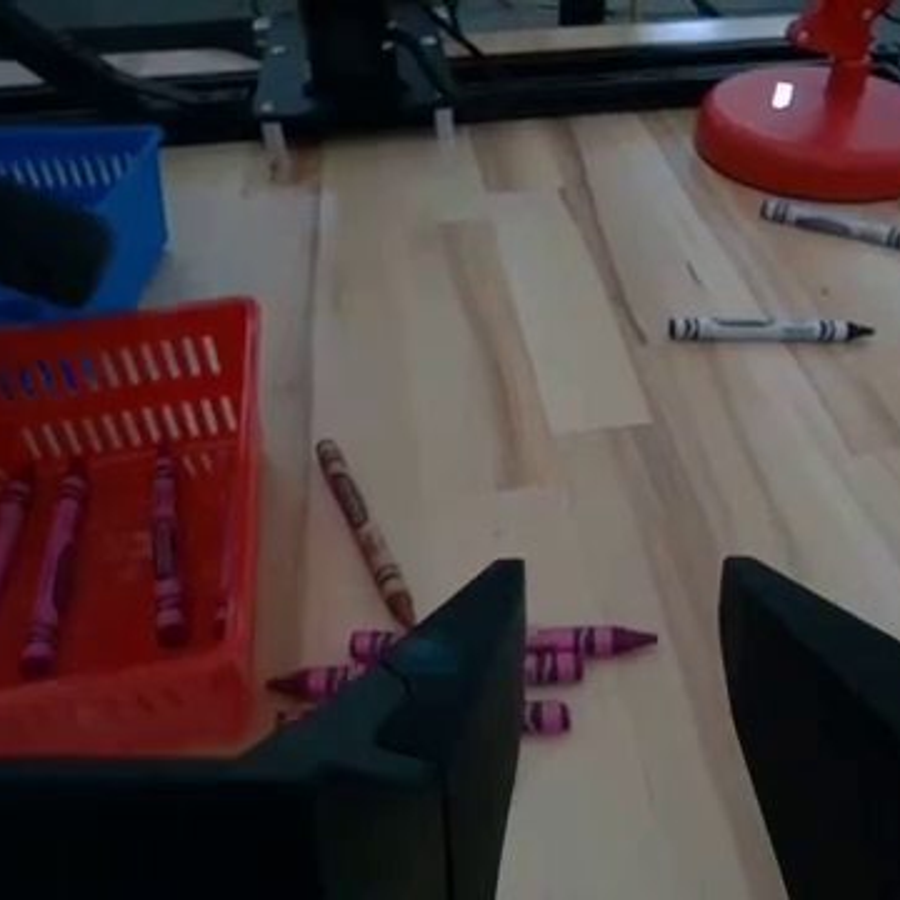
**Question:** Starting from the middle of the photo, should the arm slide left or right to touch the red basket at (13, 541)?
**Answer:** left

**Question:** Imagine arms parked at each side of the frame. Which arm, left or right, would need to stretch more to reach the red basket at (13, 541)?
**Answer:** right

